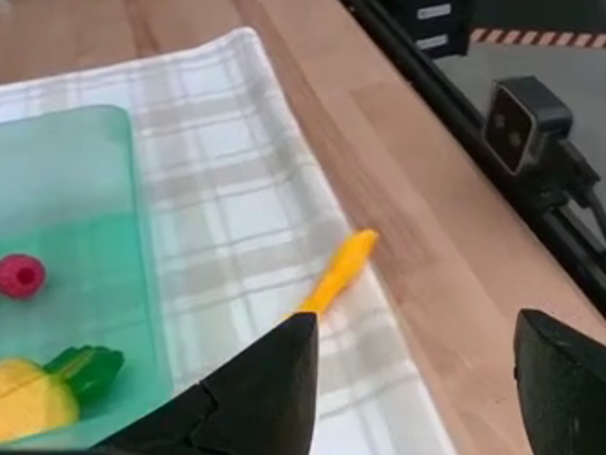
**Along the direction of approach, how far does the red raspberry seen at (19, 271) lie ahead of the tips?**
approx. 6.8 inches

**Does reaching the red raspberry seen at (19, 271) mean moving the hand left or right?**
left

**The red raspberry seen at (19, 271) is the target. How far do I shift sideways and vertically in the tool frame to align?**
7.0 inches to the left, then 2.3 inches down

